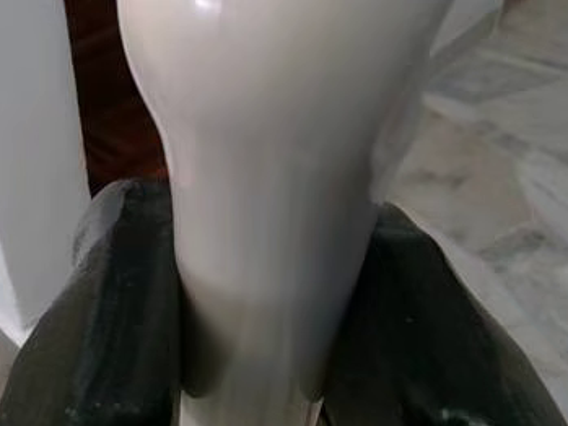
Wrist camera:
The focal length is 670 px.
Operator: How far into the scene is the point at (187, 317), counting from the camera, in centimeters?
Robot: Depth: 7.6 centimeters.
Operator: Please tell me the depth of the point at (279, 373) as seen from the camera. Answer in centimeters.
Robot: The point at (279, 373) sits about 7.9 centimeters away.
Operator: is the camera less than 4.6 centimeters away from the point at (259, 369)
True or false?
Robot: false
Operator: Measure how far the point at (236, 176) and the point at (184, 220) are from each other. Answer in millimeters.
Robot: Close to 11 millimeters.
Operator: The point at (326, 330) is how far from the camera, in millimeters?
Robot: I'd estimate 76 millimeters.
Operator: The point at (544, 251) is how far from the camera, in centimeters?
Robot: About 127.5 centimeters from the camera.
